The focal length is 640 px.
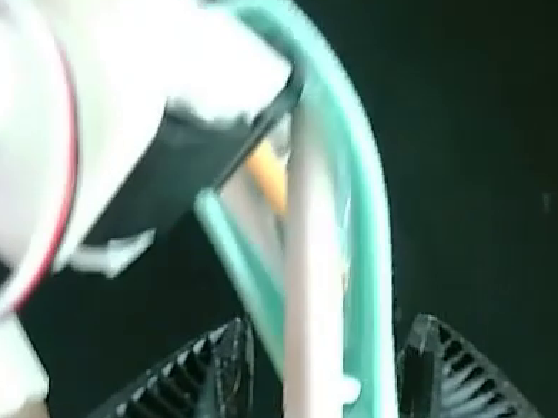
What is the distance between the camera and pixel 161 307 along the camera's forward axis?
338 mm

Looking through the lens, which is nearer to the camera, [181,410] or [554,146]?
[181,410]

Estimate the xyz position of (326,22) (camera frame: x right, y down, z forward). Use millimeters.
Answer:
(29, -115, 403)

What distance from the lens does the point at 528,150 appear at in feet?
1.325

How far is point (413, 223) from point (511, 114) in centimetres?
10.3

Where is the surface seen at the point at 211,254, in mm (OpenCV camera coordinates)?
(-37, 25, 352)

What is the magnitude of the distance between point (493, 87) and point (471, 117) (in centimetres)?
2.8

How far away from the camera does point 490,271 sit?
0.373 meters

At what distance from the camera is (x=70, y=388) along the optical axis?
317 mm

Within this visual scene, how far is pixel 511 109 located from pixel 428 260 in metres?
0.119

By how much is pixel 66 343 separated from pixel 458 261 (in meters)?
0.220

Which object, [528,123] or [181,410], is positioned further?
[528,123]

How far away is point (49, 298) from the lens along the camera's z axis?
330mm

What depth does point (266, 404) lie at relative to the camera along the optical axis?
1.083 ft

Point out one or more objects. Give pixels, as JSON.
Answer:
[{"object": "pouch", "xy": [366, 201]}]

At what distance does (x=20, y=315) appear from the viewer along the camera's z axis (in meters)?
0.325

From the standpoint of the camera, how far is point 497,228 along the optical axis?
0.383m
